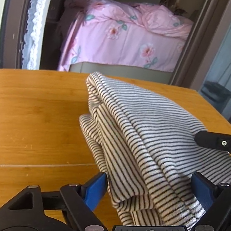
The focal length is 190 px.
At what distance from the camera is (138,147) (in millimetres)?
138

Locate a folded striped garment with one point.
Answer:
(148, 140)

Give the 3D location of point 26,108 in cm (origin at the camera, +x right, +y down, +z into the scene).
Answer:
(-14.4, -1.4, 27.6)

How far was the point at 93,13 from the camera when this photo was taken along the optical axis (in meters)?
1.04

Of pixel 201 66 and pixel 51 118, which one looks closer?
pixel 51 118

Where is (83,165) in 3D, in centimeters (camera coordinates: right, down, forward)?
(-3.9, 5.7, 21.3)

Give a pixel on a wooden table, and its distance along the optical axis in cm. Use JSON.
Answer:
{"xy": [14, 124], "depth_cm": 23.8}

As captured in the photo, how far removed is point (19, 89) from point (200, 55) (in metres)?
0.77

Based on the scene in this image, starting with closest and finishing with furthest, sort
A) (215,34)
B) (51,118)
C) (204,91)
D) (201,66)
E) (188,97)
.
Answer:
1. (51,118)
2. (188,97)
3. (215,34)
4. (201,66)
5. (204,91)

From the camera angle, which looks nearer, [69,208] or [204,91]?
[69,208]

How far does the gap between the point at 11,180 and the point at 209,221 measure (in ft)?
0.62

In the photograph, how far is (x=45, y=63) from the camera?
5.709 feet

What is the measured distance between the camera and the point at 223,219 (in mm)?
56

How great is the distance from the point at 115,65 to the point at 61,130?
3.796 ft

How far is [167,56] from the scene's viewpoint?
1.41 m

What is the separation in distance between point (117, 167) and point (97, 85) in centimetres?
8.4

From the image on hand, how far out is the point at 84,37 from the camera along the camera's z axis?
113.0cm

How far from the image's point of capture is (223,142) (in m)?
0.16

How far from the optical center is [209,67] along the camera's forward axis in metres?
0.81
